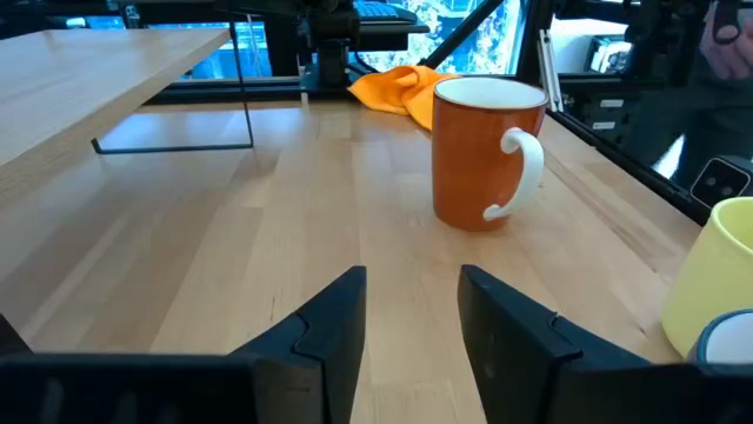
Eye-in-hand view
1. How far vertically does the yellow-green mug sit from the gripper's forward line, in the gripper's own frame? (Unit: m) Use a full sentence.
In the gripper frame, the vertical correction needed to align with the yellow-green mug is 0.052 metres down.
2. how far is the hand from the handle located at (515, 139) at the finger tips
(Unit: m) Use a full sentence.
The handle located at (515, 139) lies roughly 0.205 metres from the fingertips.
3. To center the gripper on the yellow-green mug, go left or right? Use a full sentence.
The yellow-green mug lies to the gripper's right.
4. In the direction the fingers point, how far is the yellow-green mug ahead of the jaws? (Unit: m) Use a full sentence.
Counting only the direction the gripper points, the yellow-green mug is ahead of the jaw tips by 0.084 metres.
